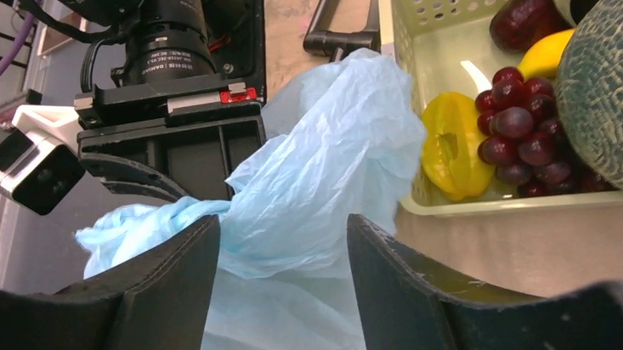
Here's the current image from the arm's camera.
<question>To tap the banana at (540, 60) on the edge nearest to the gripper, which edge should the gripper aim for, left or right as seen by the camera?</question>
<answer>left</answer>
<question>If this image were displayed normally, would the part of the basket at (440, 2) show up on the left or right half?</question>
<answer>right</answer>
